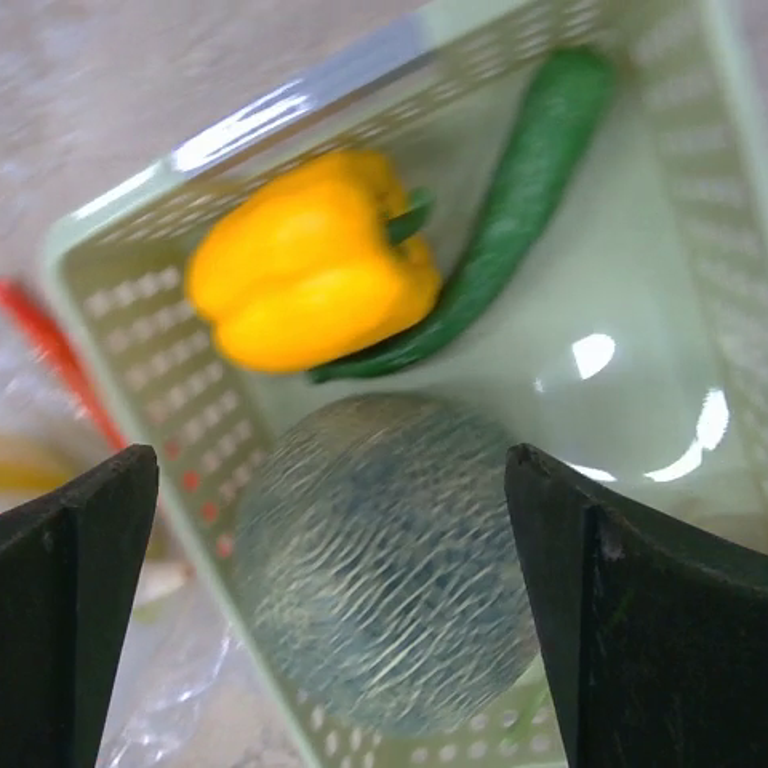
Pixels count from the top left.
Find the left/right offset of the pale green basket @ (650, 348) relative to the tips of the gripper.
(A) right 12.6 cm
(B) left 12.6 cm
A
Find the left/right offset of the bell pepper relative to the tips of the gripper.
Left 0.9 cm
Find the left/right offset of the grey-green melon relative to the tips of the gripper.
Right 1.4 cm
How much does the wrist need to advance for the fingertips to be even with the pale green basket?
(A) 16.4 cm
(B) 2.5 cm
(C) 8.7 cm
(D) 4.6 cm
C
